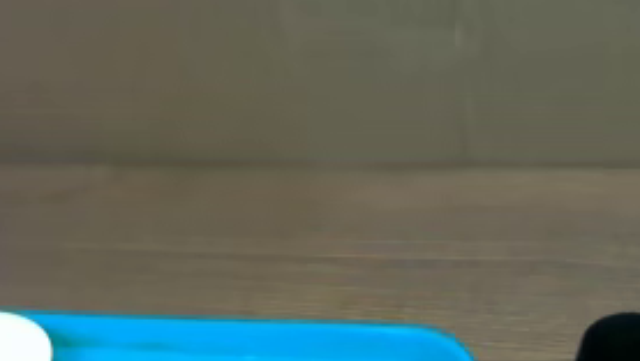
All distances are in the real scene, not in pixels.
**Calculate the distance from pixel <368, 193> to pixel <88, 248>. Roughly is fine. Tell me briefly.**
Best guess: 0.23 m.

**Compute the depth difference, pixel <88, 248> minus pixel <437, 276>. Roughly is fine. Tell me briefly.**
Estimated 0.14 m.

**From the camera's point of view, is pixel <209, 158> or pixel <271, 251> farther away? Answer in a sentence.**
Pixel <209, 158> is deeper.

**Depth to pixel <474, 47>, please. Roughly is fine. Answer in a sentence.**
It's 0.59 m away.

